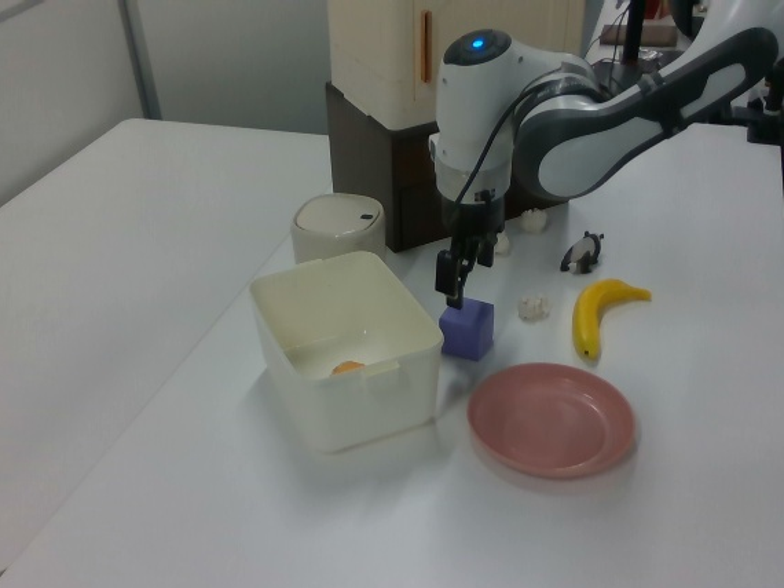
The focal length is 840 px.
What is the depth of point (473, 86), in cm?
87.0
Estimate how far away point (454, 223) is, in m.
1.018
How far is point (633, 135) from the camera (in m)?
0.818
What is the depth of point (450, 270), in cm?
102.7
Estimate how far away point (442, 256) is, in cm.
102.3
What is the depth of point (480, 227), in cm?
101.1
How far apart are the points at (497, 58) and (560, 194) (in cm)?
15.3
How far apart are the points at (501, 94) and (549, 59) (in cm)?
6.4
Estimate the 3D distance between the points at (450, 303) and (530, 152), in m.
0.293
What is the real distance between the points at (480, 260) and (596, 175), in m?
0.324
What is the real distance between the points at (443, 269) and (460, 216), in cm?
7.0
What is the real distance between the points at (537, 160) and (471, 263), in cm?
23.3
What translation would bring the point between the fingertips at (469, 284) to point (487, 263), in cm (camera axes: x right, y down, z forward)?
2.7, -2.9, 1.9
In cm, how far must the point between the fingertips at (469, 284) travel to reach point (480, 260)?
4.5
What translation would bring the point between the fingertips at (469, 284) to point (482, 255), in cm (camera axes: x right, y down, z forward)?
1.9, -4.0, 1.5
